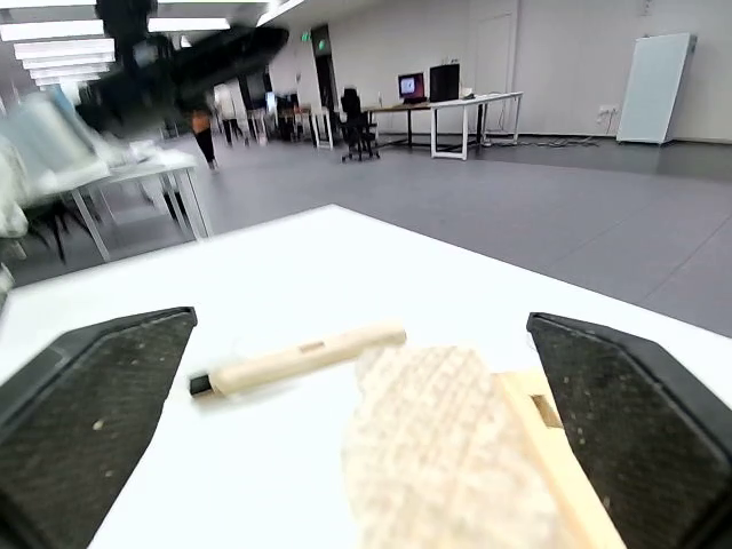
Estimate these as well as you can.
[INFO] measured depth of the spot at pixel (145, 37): 21.9 cm.
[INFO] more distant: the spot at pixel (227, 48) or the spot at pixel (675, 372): The spot at pixel (227, 48).
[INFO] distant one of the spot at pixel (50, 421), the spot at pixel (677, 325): The spot at pixel (677, 325).
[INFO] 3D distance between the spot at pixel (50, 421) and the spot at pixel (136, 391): 2.0 cm.
